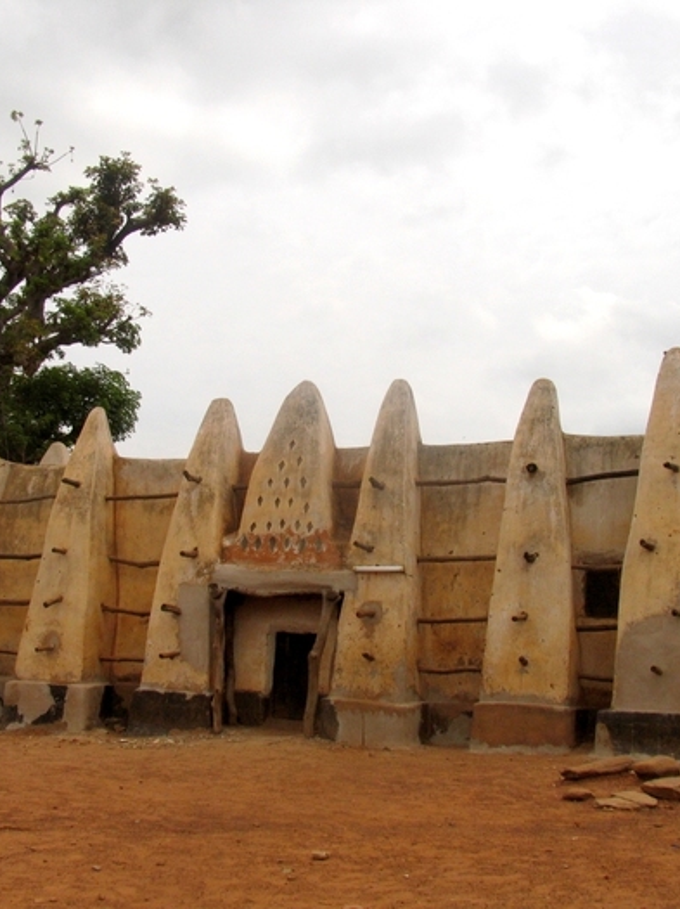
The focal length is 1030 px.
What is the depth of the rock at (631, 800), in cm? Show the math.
Opposite edges: (610, 800), (658, 800)
Actual span ≈ 38.5 cm
Span in pixels = 658 - 610 = 48 px
Depth = focal length * actual span / span in pixels = 1030 * 38.5 / 48 = 826.1 cm
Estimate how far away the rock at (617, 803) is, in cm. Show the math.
Opposite edges: (594, 802), (638, 804)
Actual span ≈ 34.7 cm
Span in pixels = sqrt((638 - 594)^2 + (804 - 802)^2) = 44 px
Depth = focal length * actual span / span in pixels = 1030 * 34.7 / 44 = 812.3 cm
